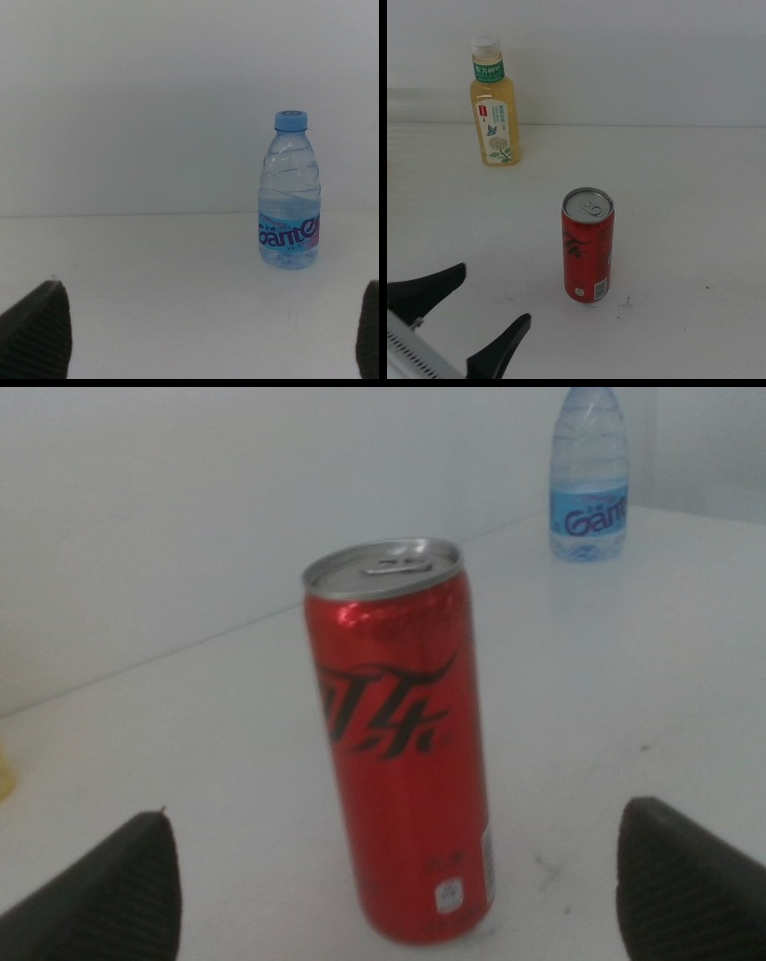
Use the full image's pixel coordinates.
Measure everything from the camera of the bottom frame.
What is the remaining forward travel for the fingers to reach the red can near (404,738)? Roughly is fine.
11 centimeters.
